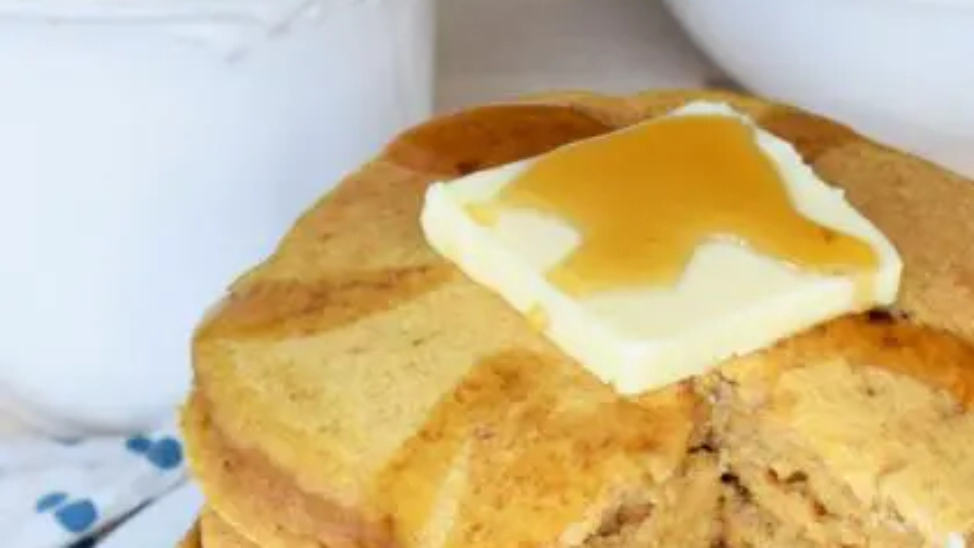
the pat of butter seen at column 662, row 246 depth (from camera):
35.2cm
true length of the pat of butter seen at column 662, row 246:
4.8cm
